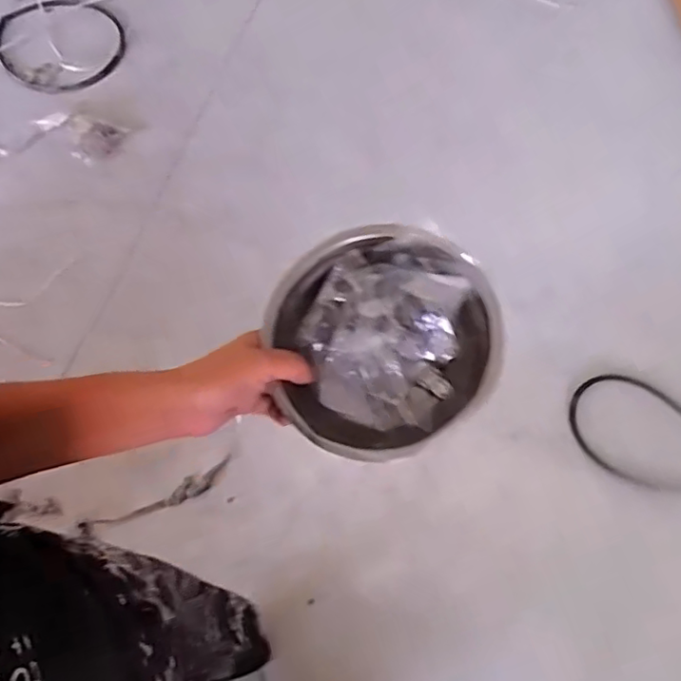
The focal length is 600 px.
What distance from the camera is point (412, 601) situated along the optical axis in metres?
1.343

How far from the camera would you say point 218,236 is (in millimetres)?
1884

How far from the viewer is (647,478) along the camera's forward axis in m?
1.442

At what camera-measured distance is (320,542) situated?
1.379 meters

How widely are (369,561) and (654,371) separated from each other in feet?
2.787

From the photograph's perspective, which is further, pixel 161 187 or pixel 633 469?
pixel 161 187

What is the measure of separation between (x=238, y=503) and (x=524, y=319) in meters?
0.871

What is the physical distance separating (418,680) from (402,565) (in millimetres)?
235

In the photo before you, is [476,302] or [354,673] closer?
[476,302]

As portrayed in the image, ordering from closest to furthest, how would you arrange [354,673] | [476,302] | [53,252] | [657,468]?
[476,302] → [354,673] → [657,468] → [53,252]

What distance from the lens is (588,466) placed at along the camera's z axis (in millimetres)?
1432

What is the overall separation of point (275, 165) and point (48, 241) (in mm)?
715

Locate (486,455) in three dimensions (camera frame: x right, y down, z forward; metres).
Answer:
(0.349, 0.274, 1.422)

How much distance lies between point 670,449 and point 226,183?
4.826 ft

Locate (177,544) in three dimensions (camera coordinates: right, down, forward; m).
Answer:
(-0.371, 0.466, 1.398)

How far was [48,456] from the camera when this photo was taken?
43.9 cm

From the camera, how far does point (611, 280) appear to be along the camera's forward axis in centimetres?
157.3

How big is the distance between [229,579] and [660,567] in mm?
1001

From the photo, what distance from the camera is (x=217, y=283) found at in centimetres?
183.5

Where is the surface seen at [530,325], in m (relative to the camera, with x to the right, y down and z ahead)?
(0.504, -0.039, 1.576)

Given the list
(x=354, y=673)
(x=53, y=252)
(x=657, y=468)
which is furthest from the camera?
(x=53, y=252)

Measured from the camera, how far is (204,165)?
6.293ft

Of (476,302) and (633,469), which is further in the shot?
(633,469)
